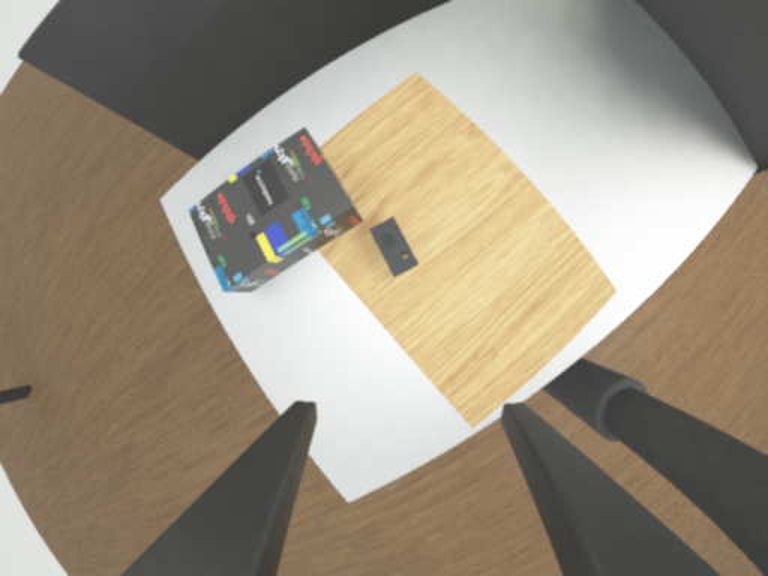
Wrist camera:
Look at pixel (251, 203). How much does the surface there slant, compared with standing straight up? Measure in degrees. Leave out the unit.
90
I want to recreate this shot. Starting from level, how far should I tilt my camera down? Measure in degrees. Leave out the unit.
84
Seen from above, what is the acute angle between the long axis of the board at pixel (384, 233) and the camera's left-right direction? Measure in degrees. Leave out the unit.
63
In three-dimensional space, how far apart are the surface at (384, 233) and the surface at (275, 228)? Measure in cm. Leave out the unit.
12
